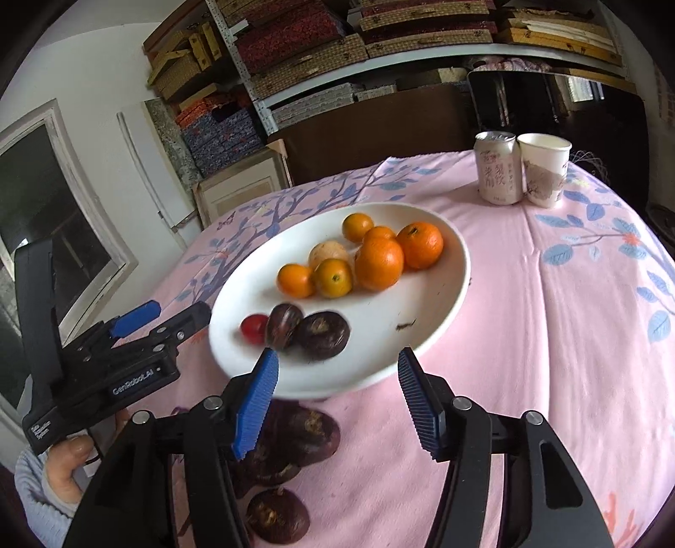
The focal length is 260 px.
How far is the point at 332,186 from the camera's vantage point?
0.489 metres

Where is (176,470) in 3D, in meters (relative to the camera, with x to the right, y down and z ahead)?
(-0.149, 0.167, 0.157)

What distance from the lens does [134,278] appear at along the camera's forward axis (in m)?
1.024

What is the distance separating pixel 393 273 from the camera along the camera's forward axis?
0.209 meters

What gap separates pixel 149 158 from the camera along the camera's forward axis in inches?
40.43

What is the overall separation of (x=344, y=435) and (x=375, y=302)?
0.382 ft

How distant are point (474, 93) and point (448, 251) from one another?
2.918 feet

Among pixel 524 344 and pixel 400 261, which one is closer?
pixel 524 344

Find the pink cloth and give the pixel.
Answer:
(569, 337)

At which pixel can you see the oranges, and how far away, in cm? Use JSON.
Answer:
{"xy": [379, 261], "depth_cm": 20.7}

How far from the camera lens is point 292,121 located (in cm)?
103.4

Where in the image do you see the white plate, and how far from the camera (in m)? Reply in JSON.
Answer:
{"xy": [455, 269], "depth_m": 0.195}

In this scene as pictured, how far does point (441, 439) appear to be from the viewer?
65mm

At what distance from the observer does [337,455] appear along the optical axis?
0.145 metres

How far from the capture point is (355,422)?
160 mm

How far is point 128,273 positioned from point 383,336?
1371 mm

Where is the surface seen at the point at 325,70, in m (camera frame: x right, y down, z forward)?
(-0.057, -0.901, 0.796)

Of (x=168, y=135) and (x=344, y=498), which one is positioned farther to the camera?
(x=168, y=135)

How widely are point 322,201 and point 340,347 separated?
0.344m

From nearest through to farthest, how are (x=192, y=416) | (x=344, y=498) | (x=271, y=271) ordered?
1. (x=192, y=416)
2. (x=344, y=498)
3. (x=271, y=271)
